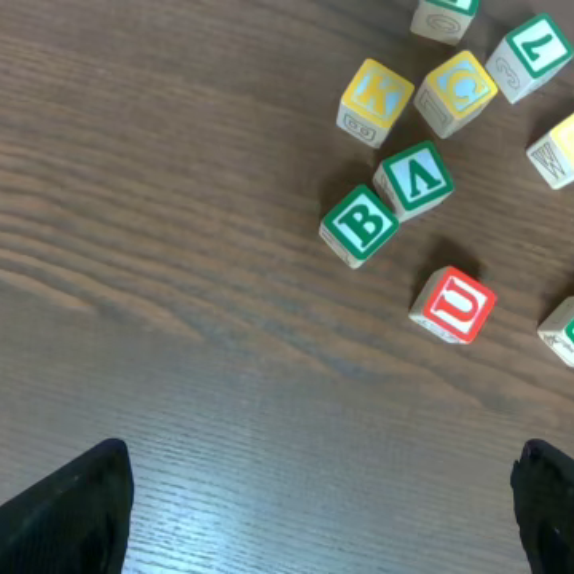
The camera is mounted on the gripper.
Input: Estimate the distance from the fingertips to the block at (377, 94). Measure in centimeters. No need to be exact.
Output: approximately 23 centimetres
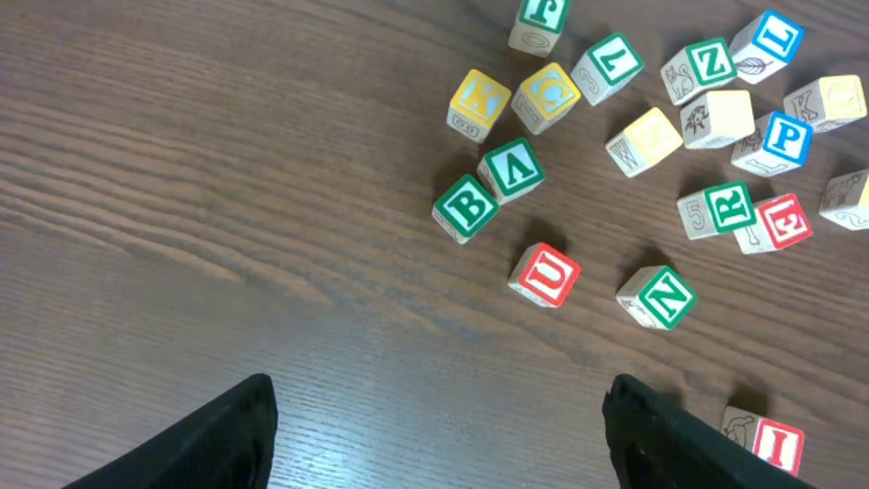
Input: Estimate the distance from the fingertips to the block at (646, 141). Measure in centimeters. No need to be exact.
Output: approximately 25 centimetres
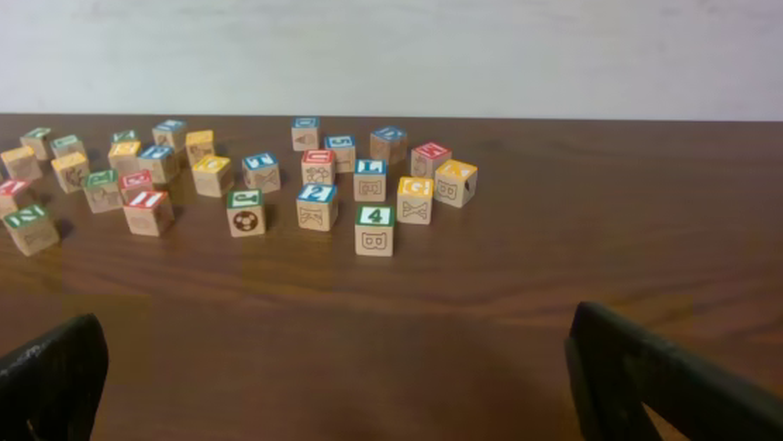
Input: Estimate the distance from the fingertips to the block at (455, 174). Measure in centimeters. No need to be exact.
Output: approximately 35 centimetres
